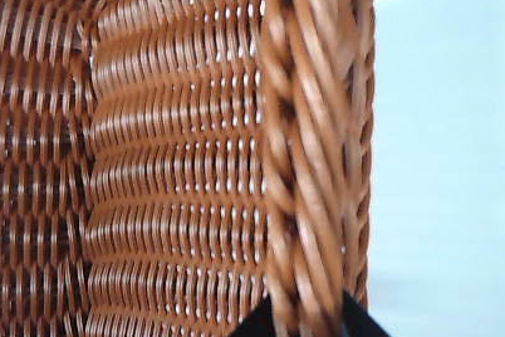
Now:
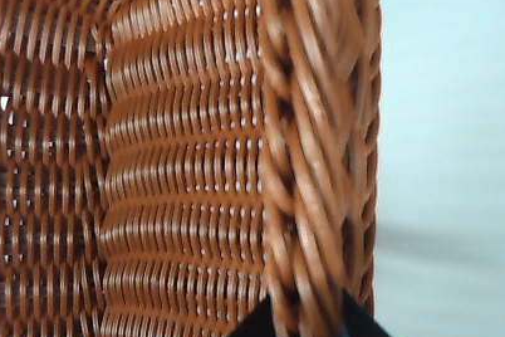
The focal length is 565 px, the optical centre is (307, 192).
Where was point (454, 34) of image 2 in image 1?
hidden
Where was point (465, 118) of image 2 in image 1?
hidden
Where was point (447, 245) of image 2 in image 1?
hidden
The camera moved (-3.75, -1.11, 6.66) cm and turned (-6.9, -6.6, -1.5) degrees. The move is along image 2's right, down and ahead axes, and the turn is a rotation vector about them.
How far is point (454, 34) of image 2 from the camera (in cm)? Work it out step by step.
Same point in image 1: hidden, so can't triangulate
Depth by eye ≈ 29.2 cm
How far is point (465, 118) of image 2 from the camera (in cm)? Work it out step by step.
Same point in image 1: hidden, so can't triangulate
Depth by eye ≈ 27.7 cm
